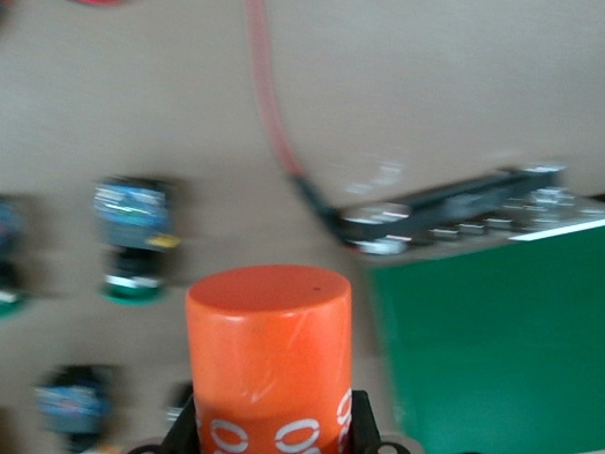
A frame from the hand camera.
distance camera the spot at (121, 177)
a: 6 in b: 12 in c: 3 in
b
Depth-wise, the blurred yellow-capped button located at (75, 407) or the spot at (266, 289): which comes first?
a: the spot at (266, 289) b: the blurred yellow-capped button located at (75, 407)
a
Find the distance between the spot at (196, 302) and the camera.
5 in
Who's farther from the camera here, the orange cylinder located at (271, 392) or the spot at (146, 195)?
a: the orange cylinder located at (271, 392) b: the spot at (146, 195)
b
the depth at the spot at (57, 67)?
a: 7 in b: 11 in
b
